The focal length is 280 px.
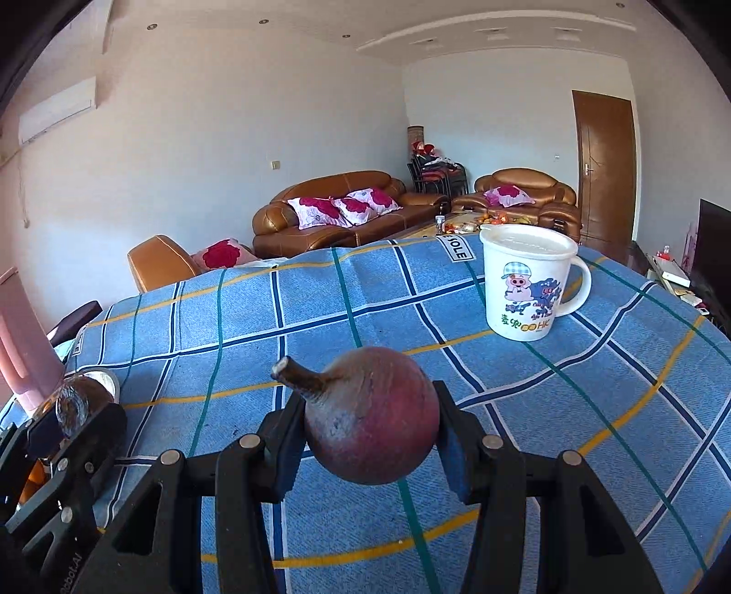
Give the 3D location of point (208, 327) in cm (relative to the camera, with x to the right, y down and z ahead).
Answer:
(-19.7, 1.6, 30.5)

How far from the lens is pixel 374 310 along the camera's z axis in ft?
1.04

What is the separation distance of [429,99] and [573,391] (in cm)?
470.2

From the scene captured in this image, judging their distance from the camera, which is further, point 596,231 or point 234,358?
point 596,231

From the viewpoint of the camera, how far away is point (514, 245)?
0.732 feet

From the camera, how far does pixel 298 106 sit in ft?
7.87

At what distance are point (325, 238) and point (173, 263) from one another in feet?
3.92

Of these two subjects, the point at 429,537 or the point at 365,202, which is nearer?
the point at 429,537

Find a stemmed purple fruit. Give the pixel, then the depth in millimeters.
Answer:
(373,416), 79 millimeters

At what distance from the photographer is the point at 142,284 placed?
956 millimetres

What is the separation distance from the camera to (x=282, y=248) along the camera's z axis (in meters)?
2.15

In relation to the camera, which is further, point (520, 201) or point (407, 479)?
point (520, 201)

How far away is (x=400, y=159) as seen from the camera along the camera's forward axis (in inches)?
148.98

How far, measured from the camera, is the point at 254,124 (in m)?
2.13

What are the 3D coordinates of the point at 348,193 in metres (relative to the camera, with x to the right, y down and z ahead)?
(-0.220, -1.305, 2.835)

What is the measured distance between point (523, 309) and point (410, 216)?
268.3cm

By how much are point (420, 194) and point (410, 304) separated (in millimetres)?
3392

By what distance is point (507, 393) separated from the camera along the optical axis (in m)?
0.20
